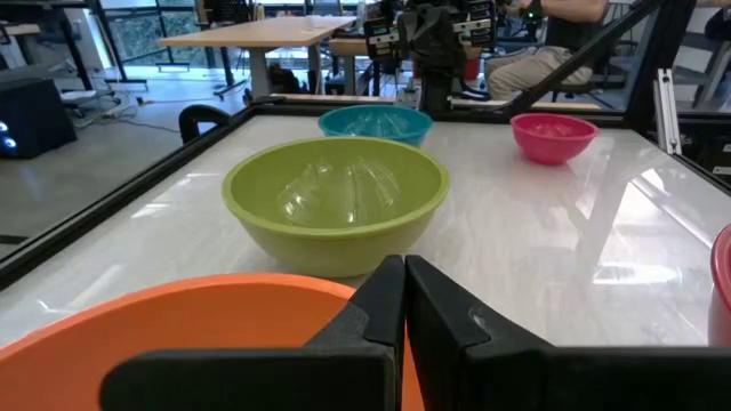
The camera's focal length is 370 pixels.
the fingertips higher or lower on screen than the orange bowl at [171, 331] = higher
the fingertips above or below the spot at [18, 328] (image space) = above
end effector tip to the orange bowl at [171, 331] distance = 159 mm
